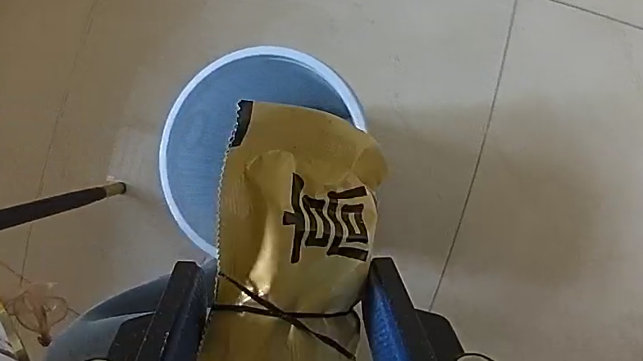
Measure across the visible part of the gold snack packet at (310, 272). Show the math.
Actual size ~ 3.3 cm
Edges: (218, 261), (365, 279)
Apparent size = sqrt((365 - 218)**2 + (279 - 261)**2) = 148 px
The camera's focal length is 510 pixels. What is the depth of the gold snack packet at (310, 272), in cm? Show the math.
Distance = focal length * actual size / apparent size = 510 * 3.3 / 148 = 11.4 cm
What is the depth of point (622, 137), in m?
0.62
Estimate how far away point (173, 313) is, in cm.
9.4
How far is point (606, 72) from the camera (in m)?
0.64
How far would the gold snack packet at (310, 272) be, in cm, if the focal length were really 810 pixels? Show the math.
Distance = focal length * actual size / apparent size = 810 * 3.3 / 148 = 18.1 cm
